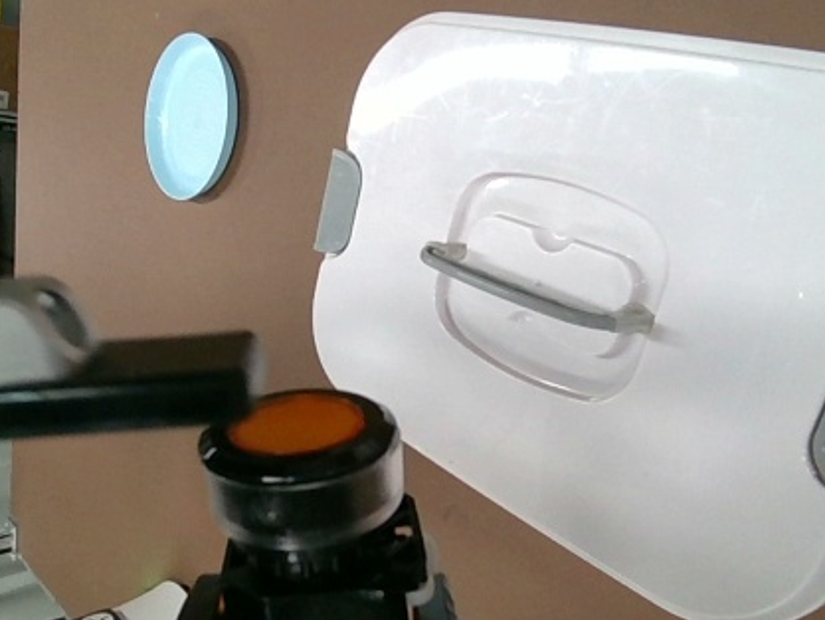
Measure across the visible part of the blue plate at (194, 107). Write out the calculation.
Actual size ≈ 18.3 cm
Edge pixels: (191, 34), (191, 197)
Size in the image = 197 - 34 = 163 px
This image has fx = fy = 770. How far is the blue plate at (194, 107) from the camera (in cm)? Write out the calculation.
Distance from the camera = focal length · actual size / size in the image = 770 · 18.3 / 163 = 86.4 cm
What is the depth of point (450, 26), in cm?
40.4
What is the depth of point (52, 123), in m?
1.21
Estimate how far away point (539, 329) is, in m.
0.38
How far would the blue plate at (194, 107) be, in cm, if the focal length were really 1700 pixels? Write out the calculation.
Distance from the camera = focal length · actual size / size in the image = 1700 · 18.3 / 163 = 190.9 cm
